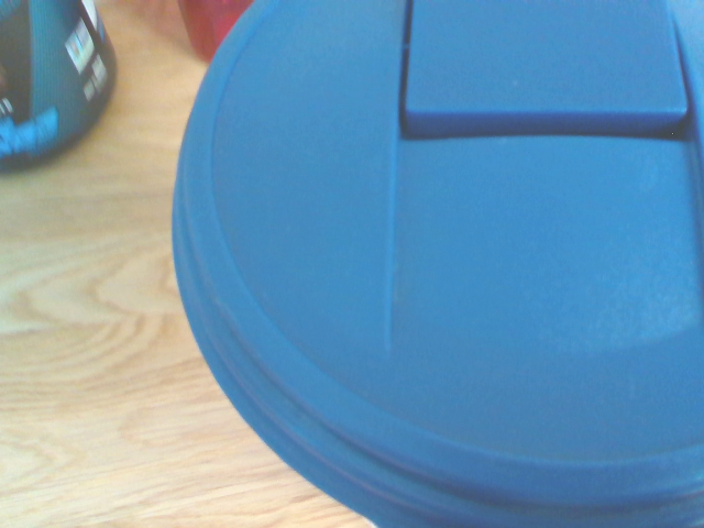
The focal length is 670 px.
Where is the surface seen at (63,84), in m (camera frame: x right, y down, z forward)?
(-0.156, -0.093, 0.361)

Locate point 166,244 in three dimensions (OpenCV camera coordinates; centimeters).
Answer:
(-10.0, -0.7, 35.9)

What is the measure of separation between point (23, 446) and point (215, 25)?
25.5 centimetres

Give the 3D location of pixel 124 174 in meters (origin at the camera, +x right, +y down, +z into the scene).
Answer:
(-0.130, -0.047, 0.380)

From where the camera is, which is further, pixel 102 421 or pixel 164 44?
pixel 164 44

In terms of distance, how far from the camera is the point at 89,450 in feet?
1.018

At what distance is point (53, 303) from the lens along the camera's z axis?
34.5cm

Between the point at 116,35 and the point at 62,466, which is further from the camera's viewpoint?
the point at 116,35

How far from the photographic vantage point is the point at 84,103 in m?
0.377

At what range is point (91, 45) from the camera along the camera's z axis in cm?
37.3

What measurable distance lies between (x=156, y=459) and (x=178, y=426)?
0.056ft

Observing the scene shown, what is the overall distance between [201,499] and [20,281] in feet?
0.498

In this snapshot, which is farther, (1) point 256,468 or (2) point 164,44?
(2) point 164,44

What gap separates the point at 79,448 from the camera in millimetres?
311

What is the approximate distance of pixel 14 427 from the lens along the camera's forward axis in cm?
31.6

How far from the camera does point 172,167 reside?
0.382 meters

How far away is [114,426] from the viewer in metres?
0.315

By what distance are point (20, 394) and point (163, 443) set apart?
0.248 ft

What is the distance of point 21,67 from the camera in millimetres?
339

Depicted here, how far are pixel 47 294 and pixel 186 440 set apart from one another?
11.0 centimetres

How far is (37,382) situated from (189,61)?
8.37 inches
